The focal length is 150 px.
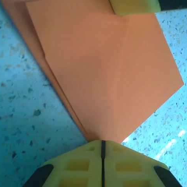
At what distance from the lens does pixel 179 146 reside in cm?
12.4

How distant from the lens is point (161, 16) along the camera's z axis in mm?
116

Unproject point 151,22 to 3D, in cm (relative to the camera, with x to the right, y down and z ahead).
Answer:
(4.4, -5.3, 11.1)

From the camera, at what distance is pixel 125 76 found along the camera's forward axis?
0.337 ft

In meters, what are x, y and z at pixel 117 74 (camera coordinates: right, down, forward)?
(0.016, -0.012, 0.100)

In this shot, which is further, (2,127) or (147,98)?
(147,98)

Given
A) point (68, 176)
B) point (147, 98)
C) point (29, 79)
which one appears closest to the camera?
point (68, 176)

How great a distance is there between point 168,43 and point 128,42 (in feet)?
0.129

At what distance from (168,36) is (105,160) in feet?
0.353

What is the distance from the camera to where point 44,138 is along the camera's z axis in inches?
3.25

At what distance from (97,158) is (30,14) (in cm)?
7.8

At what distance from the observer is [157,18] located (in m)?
0.114

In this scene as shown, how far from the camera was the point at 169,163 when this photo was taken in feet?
0.391

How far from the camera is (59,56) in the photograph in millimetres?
85

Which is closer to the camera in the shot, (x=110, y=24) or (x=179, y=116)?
(x=110, y=24)

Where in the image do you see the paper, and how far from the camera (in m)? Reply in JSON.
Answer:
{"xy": [109, 70], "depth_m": 0.098}

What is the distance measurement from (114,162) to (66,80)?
1.93 inches

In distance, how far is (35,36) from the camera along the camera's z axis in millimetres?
80
